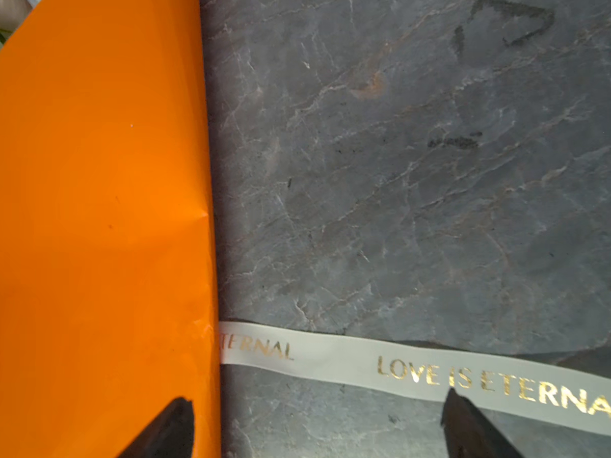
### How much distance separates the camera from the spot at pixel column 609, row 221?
0.158 m

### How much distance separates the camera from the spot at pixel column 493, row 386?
0.174 m

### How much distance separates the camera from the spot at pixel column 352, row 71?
0.215 m

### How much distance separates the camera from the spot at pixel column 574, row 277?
0.163 m

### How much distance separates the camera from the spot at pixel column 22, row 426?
0.252 m

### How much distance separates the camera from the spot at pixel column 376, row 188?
0.204 m

